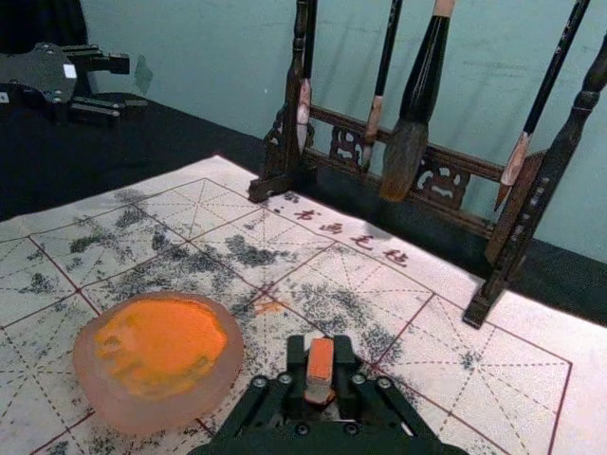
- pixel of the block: (320, 364)
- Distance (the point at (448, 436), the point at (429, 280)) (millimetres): 139
